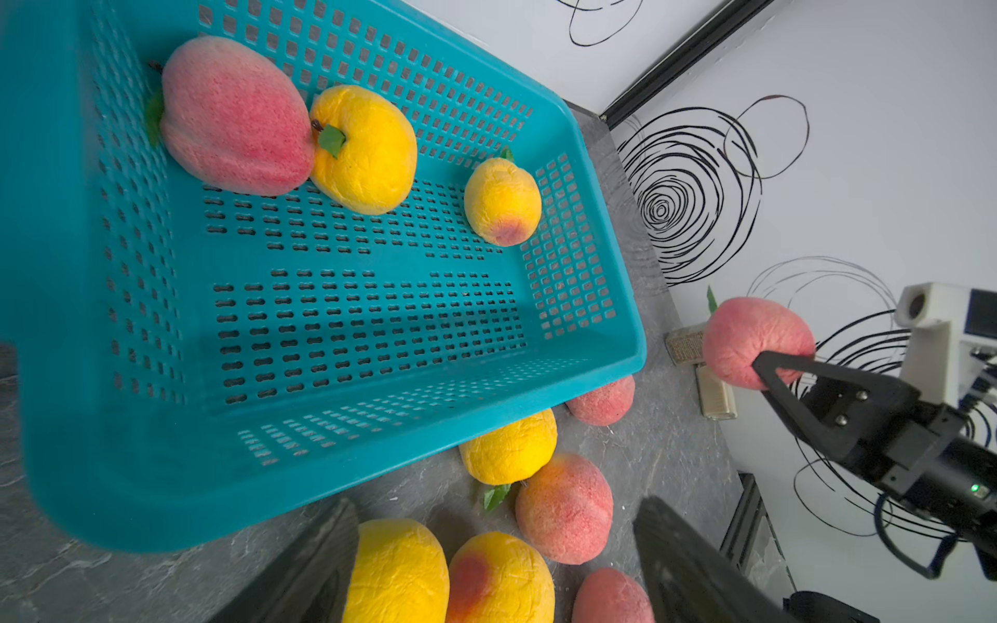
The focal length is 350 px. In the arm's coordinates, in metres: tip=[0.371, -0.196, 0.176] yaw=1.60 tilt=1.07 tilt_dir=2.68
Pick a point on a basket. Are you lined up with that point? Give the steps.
Basket: pixel (261, 349)
Spot straight below the gripper: (316, 494)
Gap right in the picture ~ -0.046 m
Gap up in the picture ~ 0.077 m
Picture right, in the arm's axes = (cos(yaw), sin(yaw)) = (cos(1.60), sin(1.60)) = (-0.029, 1.000)
Picture up, in the arm's axes = (-sin(yaw), cos(yaw)) = (-1.000, -0.029)
Move = gap right * picture right + gap up * picture up = -0.046 * (-0.029, 1.000) + 0.077 * (-1.000, -0.029) = (-0.076, -0.048) m
Target = tip + move = (0.371, -0.196) + (-0.076, -0.048) = (0.295, -0.244) m
Distance to move = sqrt((-0.076)**2 + (-0.048)**2) = 0.090 m
Lined up (within 0.02 m)? 0.090 >= 0.02, so no
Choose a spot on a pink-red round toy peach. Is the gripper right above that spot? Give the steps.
Pink-red round toy peach: pixel (597, 407)
Spot straight below the gripper: (316, 494)
Gap right in the picture ~ 0.237 m
Gap up in the picture ~ 0.069 m
Picture right, in the arm's axes = (cos(yaw), sin(yaw)) = (cos(1.60), sin(1.60)) = (-0.029, 1.000)
Picture up, in the arm's axes = (-sin(yaw), cos(yaw)) = (-1.000, -0.029)
Move = gap right * picture right + gap up * picture up = 0.237 * (-0.029, 1.000) + 0.069 * (-1.000, -0.029) = (-0.076, 0.235) m
Target = tip + move = (0.371, -0.196) + (-0.076, 0.235) = (0.295, 0.039) m
Distance to move = sqrt((-0.076)**2 + 0.235**2) = 0.247 m
Lined up (within 0.02 m)? 0.247 >= 0.02, so no
